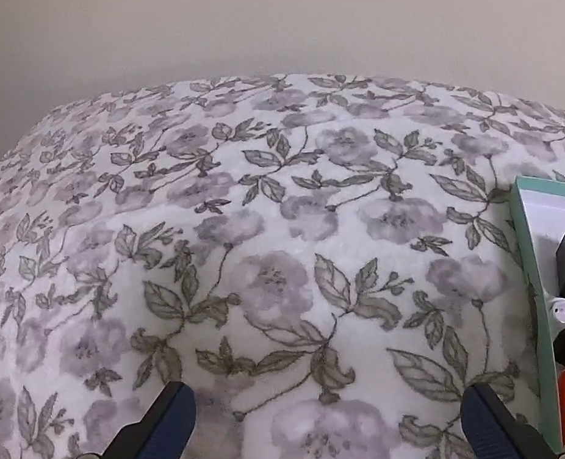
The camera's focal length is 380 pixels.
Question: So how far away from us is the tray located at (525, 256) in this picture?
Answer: ~25.7 cm.

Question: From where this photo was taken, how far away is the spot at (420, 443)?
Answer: ~19.2 cm.

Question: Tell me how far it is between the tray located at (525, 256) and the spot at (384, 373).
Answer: ~15.3 cm.

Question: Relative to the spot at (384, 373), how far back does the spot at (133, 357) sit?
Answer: ~3.8 cm.

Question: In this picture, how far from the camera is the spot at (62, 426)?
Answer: ~23.2 cm.

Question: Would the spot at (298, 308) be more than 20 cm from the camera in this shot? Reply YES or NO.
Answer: YES.

